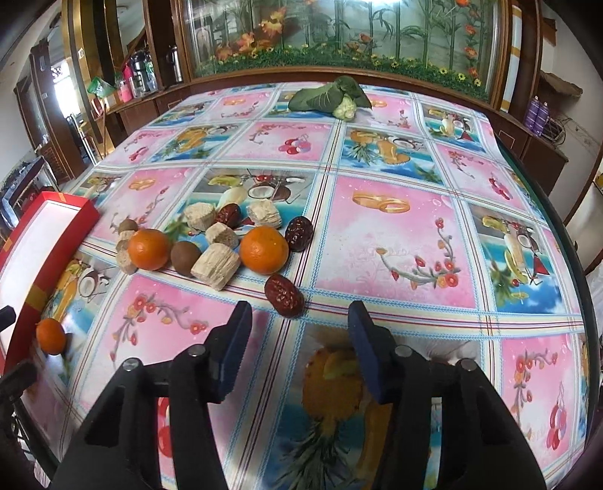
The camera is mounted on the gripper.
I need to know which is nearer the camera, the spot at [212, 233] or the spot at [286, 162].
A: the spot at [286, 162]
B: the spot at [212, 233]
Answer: B
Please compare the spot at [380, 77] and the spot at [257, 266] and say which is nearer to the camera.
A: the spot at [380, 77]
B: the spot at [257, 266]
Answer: B
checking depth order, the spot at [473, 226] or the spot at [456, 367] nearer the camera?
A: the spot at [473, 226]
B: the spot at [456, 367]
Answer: B
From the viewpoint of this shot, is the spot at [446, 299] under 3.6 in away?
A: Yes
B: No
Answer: B
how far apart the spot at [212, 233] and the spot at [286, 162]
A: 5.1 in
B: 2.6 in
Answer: A
